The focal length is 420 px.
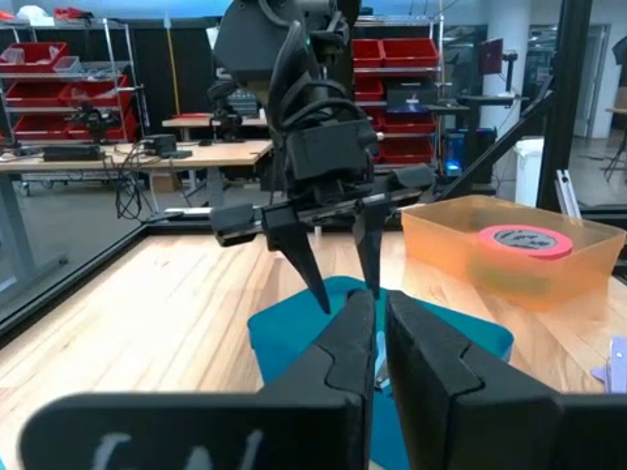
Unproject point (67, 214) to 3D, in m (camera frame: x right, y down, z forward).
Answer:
(-2.231, -0.183, 3.992)

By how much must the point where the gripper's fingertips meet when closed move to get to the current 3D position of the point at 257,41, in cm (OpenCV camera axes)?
(-5.4, -14.9, 17.7)

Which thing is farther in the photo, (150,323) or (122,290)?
(122,290)

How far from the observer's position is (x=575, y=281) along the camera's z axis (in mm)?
475

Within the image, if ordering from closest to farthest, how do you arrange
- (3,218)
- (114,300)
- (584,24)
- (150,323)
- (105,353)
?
(105,353)
(150,323)
(114,300)
(584,24)
(3,218)

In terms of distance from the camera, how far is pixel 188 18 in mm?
4274

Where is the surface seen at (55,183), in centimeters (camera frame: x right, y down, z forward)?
(-284.2, -57.0, 486.2)

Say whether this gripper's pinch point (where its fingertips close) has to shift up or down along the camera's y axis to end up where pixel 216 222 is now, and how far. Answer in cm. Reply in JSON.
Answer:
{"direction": "up", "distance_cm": 2.9}

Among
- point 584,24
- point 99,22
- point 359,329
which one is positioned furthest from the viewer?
point 99,22

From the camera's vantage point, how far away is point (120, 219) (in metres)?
3.756

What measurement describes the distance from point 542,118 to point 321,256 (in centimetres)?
44.3

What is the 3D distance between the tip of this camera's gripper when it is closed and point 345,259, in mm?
540

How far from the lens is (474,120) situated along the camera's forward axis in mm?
3433

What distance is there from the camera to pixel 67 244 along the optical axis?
325.2 cm

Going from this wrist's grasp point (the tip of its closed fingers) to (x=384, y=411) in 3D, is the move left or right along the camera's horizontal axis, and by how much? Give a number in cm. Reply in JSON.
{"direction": "right", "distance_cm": 2.7}

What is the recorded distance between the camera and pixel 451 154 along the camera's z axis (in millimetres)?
4088

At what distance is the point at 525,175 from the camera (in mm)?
3058

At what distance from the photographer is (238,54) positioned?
0.933 feet

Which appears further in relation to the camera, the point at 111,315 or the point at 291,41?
the point at 111,315

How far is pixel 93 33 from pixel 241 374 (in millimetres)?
4934

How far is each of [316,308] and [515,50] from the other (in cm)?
387.4

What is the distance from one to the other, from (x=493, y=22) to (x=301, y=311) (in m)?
4.041

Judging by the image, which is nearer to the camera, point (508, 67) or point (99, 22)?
point (508, 67)

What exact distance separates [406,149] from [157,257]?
153.84 inches

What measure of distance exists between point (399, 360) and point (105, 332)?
46.5 centimetres

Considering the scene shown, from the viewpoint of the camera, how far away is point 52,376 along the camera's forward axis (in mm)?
404

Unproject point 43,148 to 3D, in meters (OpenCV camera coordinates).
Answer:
(-1.317, -0.426, 2.159)
